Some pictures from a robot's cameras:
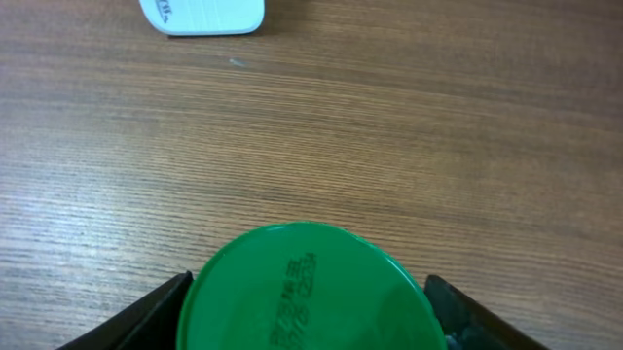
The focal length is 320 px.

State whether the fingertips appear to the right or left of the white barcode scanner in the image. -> Right
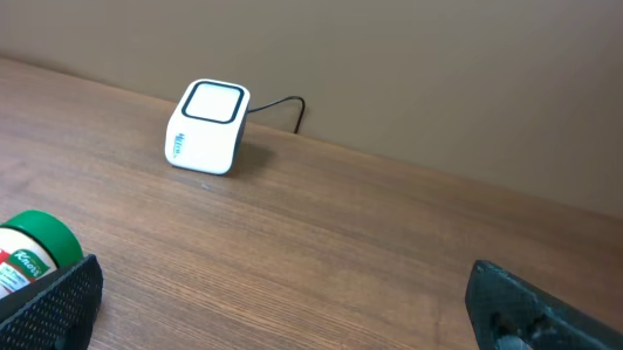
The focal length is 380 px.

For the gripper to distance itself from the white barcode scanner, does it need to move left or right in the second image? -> Right
